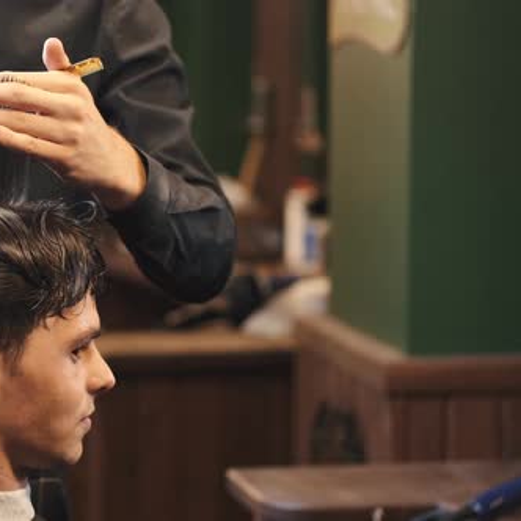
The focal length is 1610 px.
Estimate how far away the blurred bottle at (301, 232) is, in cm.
528.5
